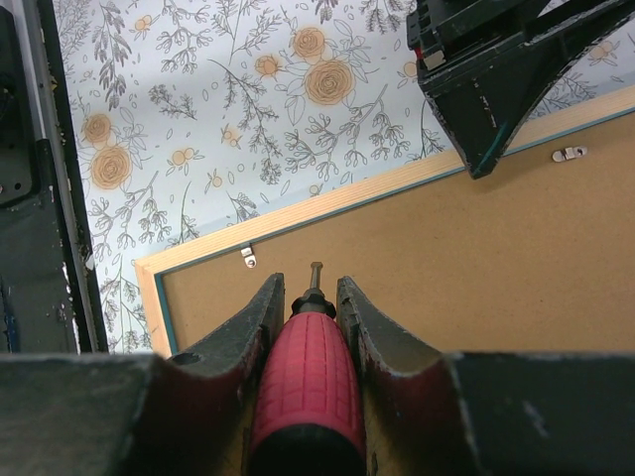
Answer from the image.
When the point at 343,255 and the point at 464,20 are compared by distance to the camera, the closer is the point at 464,20.
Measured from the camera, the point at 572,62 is 17.9cm away.
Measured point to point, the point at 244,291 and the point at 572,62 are 23.9cm apart.
